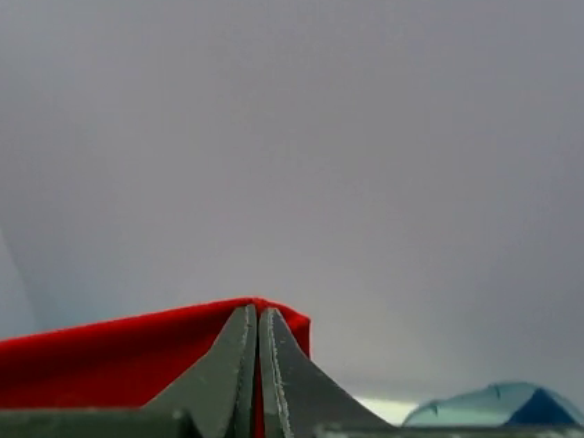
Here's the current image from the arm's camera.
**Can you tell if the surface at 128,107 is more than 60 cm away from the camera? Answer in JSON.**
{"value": true}

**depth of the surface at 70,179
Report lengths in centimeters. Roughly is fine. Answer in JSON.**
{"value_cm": 94}

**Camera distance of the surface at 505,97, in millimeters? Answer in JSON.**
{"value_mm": 672}

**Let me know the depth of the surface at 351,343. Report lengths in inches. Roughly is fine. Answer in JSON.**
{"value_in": 36}

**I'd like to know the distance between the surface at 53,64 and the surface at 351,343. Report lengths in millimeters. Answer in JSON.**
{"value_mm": 654}

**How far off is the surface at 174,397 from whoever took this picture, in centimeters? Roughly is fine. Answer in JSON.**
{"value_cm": 8}

